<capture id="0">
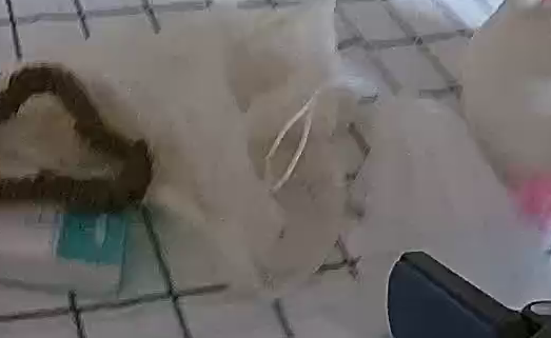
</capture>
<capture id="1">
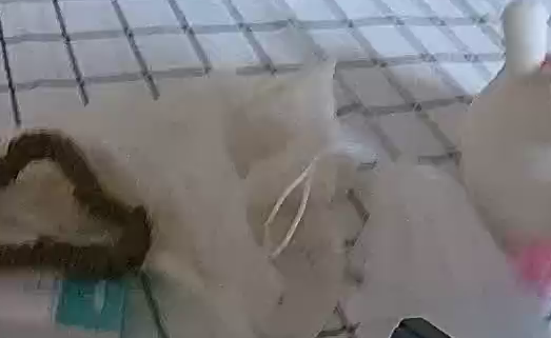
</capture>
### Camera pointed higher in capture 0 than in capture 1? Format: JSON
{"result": "no"}

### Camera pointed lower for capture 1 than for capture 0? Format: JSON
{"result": "no"}

